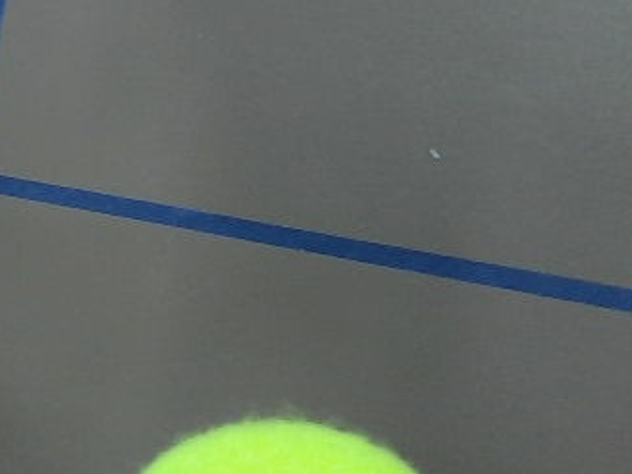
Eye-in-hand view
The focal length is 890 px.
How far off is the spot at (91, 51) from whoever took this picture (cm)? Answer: 47.0
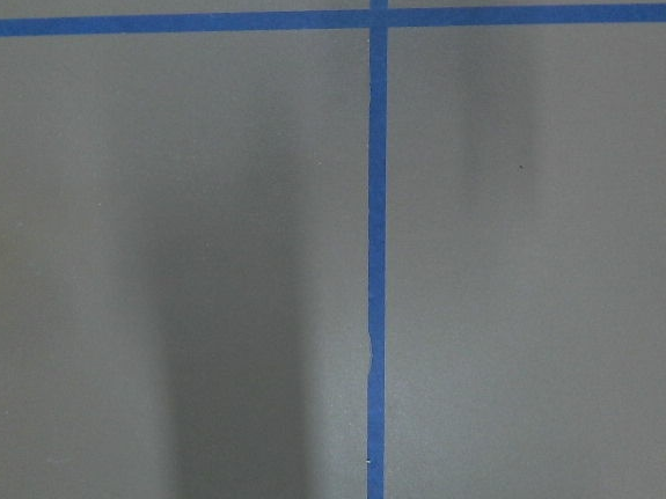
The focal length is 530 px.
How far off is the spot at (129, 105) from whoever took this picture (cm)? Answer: 31.8
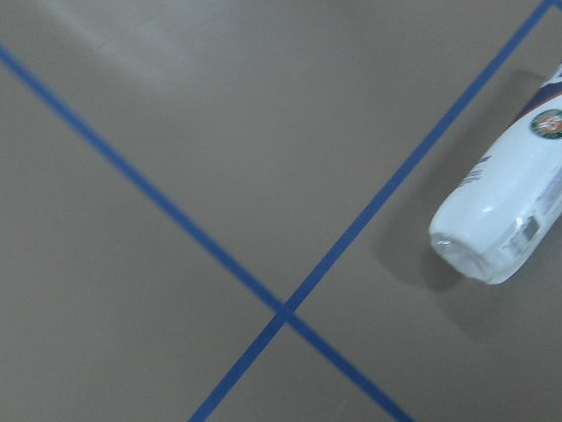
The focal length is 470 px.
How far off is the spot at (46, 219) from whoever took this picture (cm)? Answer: 38.1
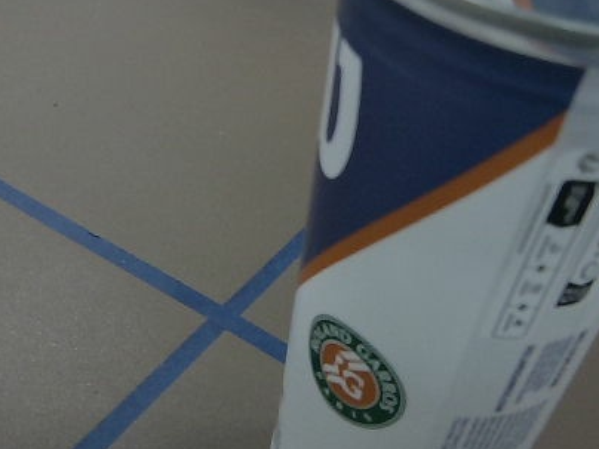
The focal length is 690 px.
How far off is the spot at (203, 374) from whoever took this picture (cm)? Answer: 29.5
